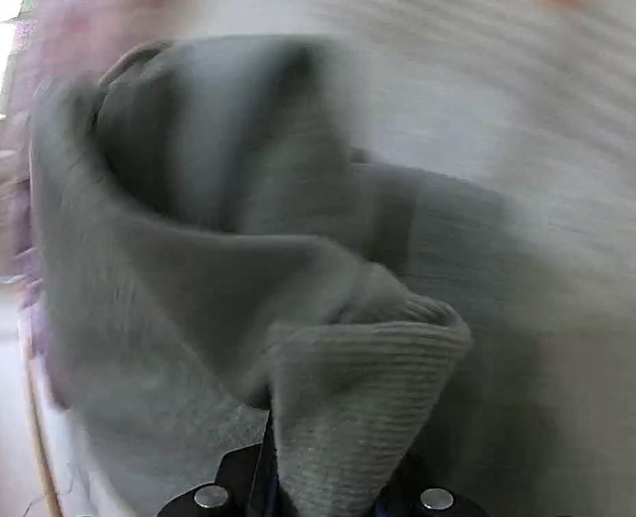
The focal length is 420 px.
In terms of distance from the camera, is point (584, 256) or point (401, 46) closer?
point (584, 256)

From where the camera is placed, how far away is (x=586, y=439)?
7.7 cm

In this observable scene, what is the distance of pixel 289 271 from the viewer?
98 millimetres

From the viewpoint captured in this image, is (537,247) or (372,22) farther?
(372,22)

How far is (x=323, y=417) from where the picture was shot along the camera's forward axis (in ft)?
0.249

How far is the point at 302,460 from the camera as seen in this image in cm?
7.5

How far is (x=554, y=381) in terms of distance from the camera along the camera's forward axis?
8.5cm

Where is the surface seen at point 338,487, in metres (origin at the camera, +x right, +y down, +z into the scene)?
(0.004, 0.044, 0.072)

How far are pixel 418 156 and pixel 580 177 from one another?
47 millimetres

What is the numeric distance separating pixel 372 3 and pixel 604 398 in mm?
137

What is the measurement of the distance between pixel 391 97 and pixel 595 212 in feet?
0.229

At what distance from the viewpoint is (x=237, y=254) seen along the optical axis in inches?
3.94

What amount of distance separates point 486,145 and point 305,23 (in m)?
0.097

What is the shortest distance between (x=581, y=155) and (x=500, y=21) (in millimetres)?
43

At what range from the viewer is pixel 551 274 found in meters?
0.087

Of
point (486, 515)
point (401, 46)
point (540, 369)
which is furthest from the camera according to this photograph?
point (401, 46)

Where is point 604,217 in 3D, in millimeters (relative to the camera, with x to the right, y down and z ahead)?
(63, -11, 77)

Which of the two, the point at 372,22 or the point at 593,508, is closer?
the point at 593,508

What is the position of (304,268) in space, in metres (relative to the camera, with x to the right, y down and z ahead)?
(-0.003, 0.002, 0.097)

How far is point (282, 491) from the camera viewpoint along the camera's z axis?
0.252 ft

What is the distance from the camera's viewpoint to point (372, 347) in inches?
2.93

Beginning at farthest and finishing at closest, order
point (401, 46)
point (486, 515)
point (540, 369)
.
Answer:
point (401, 46) > point (540, 369) > point (486, 515)

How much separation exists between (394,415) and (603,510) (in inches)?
2.44
